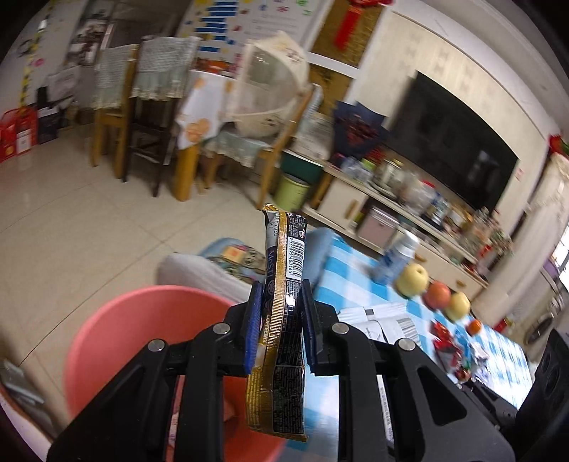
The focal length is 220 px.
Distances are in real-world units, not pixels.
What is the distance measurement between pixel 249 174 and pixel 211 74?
1028mm

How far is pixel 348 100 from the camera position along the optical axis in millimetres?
1352

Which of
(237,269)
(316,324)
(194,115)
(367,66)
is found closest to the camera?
(316,324)

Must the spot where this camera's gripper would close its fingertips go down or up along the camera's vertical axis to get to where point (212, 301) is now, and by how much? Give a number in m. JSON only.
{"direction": "down", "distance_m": 0.039}

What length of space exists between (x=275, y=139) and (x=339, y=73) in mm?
792

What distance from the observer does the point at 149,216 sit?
1.014 meters

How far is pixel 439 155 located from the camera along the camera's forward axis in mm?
1263

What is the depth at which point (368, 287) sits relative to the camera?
1.421 feet

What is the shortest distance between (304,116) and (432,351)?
1291mm

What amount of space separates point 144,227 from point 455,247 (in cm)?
203.4

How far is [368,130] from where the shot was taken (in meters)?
1.280

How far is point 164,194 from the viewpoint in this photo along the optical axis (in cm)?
121.8

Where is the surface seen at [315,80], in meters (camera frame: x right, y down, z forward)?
(0.265, -1.162, 1.362)

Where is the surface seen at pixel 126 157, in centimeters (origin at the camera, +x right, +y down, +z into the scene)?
(-100.9, -48.5, 110.2)

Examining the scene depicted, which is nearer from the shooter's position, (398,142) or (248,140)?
(248,140)

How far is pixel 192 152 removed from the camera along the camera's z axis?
1.088m

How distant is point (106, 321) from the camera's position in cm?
15.1

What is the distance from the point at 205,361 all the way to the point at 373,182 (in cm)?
150.5

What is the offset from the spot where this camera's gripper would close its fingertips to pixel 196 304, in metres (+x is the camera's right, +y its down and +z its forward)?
(-0.092, 0.044, 0.086)

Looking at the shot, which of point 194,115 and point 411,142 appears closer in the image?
point 194,115

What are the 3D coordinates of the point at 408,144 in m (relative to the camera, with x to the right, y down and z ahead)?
(0.940, -0.652, 1.327)

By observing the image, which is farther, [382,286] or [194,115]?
[194,115]

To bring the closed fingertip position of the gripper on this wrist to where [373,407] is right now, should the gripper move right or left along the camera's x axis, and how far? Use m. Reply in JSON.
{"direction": "right", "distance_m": 0.024}

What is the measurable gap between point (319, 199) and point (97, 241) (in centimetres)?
136.6

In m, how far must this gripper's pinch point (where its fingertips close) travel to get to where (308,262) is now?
0.291

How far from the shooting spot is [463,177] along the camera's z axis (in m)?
1.243

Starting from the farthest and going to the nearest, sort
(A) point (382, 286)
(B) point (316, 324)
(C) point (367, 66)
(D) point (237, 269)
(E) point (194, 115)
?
(C) point (367, 66), (E) point (194, 115), (D) point (237, 269), (A) point (382, 286), (B) point (316, 324)
